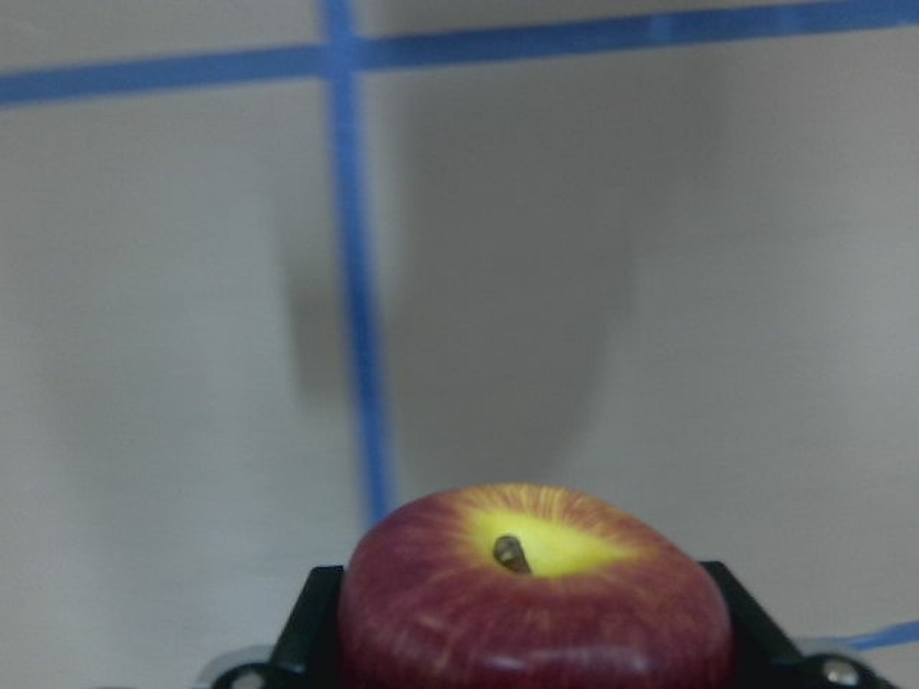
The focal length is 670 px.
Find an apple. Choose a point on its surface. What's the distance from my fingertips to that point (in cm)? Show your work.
Where the fingertips would meet: at (514, 586), depth ≈ 16.0 cm
Apple: at (503, 584), depth ≈ 12.4 cm
Forward = object depth − fingertip depth = 12.4 − 16.0 = -3.6 cm
Right of the fingertips ≈ -0.5 cm
Down from the fingertips ≈ -1.3 cm
Distance = √(forward² + right² + down²) = √((-3.6)² + (-0.5)² + (-1.3)²) = 3.9 cm
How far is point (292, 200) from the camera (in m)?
0.218
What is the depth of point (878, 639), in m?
0.292
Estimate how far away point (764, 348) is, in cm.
25.1
